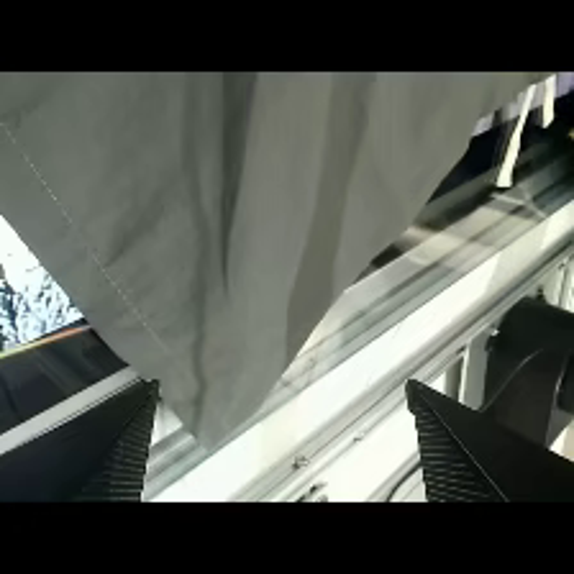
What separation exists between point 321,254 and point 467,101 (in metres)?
0.141

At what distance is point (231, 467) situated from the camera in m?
0.361

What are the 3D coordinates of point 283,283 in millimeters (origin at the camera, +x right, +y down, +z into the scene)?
(9, -8, 347)

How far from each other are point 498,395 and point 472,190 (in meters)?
0.186

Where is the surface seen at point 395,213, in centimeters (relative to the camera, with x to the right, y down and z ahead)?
(8.1, -5.3, 39.0)

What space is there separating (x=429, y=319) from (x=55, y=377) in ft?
0.888

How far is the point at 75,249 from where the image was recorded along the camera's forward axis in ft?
0.854

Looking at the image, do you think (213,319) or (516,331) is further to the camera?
(516,331)

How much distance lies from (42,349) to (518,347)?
35.7 cm

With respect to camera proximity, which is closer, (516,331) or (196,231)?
(196,231)

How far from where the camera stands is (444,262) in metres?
0.437

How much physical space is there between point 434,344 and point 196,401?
22.3cm

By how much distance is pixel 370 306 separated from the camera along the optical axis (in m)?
0.400

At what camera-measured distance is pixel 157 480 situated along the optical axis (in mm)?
325

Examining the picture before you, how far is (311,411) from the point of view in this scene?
1.288 feet

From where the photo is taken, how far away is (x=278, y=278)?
1.124 feet

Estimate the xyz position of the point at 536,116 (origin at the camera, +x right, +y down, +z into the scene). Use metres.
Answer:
(0.197, -0.133, 0.452)

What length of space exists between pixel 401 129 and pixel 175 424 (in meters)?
0.213

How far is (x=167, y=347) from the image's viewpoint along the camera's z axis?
1.005 ft

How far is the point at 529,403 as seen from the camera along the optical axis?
0.486 meters

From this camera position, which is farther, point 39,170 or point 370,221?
point 370,221
